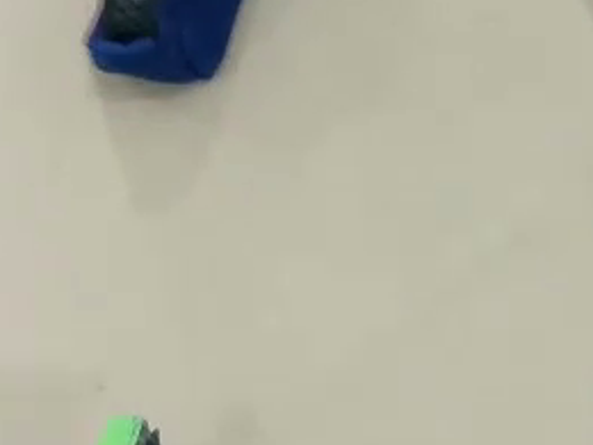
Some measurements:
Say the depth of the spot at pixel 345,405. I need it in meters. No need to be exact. 0.43 m
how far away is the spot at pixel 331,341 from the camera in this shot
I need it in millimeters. 439 mm
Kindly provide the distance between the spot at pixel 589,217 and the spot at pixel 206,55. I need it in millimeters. 235 mm
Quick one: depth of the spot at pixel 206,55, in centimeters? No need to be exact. 44 cm
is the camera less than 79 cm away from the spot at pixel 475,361 yes
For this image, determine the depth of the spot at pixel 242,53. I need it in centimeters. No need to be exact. 46 cm
